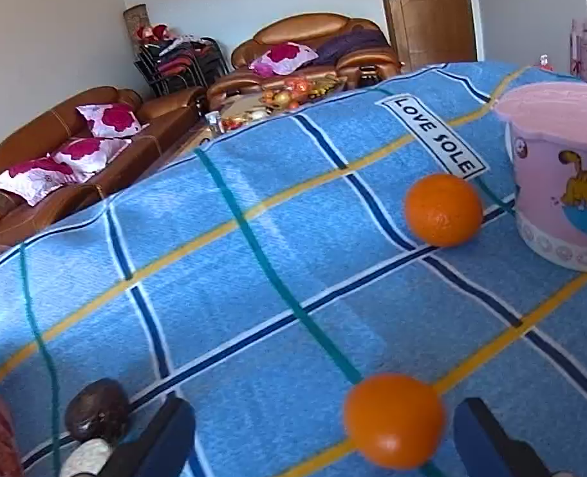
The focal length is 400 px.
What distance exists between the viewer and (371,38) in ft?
9.61

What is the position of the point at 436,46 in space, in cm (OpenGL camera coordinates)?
(139.2, 200.9, -350.0)

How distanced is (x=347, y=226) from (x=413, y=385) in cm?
13.4

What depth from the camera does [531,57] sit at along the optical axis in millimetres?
2421

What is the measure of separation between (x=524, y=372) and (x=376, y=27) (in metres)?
3.63

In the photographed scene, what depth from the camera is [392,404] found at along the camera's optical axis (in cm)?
12.1

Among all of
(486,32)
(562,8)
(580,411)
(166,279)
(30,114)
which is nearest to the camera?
(580,411)

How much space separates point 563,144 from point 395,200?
0.397 feet

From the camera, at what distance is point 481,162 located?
0.857ft

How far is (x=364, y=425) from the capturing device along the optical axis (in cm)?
12.1

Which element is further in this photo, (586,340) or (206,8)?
(206,8)

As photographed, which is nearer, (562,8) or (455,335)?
(455,335)

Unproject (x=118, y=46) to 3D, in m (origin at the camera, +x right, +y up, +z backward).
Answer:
(-1.761, 1.986, -3.353)

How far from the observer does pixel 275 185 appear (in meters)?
0.25

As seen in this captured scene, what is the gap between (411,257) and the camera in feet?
0.72

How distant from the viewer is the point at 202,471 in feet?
0.46

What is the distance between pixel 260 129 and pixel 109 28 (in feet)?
13.25
